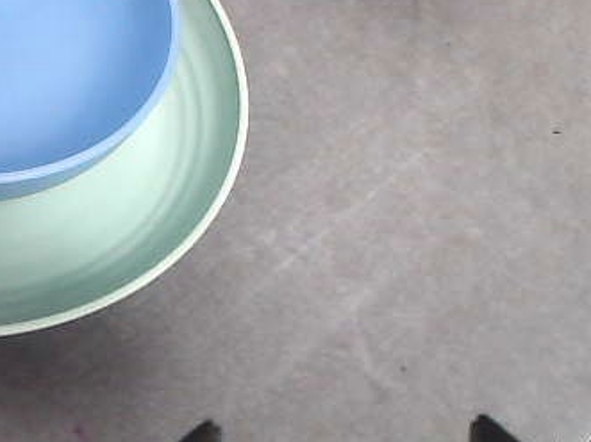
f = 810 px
Checking: how far is the point at (225, 129) from the point at (341, 11) in millimeters?
Approximately 121 millimetres.
What distance is the point at (341, 11) from the camera at in millimeters?
Approximately 393 millimetres.
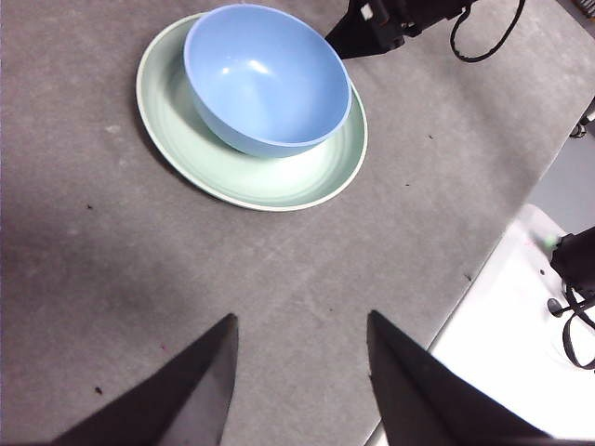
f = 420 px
Checking: how far is the point at (277, 359) from the point at (114, 192) in millimeters?
Approximately 169 millimetres.
What distance is the point at (543, 102) from the camera at in millimeters?
Approximately 599 millimetres.
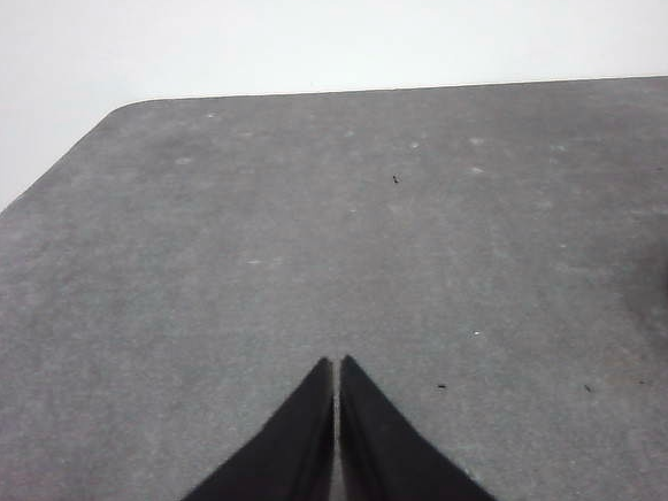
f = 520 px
Checking: how far is the point at (1, 43) from the point at (18, 480) in millimeters?
Approximately 614 millimetres.
What distance is the point at (486, 301) from the camera at in millimeters?
Approximately 324 millimetres.
